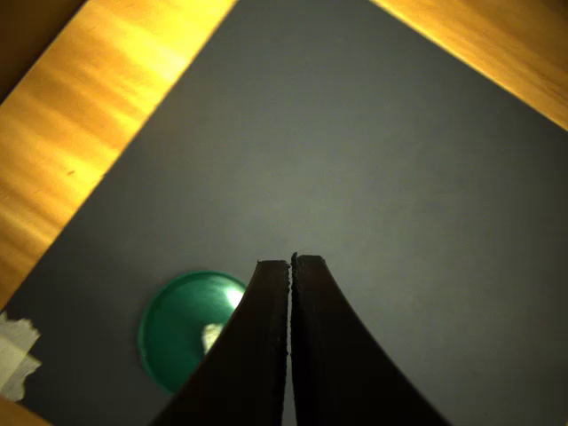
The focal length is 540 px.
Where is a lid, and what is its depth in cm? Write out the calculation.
Position in the image: (183, 324)
Opposite edges: (147, 372), (216, 272)
Size in pixels = √((216 - 147)² + (372 - 272)²) = 121 px
Physical size ≈ 6.5 cm
Distance from the camera = focal length · physical size / size in pixels = 540 · 6.5 / 121 = 29.0 cm
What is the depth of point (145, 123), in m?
0.318
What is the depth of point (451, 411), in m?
0.313
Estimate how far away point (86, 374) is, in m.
0.300
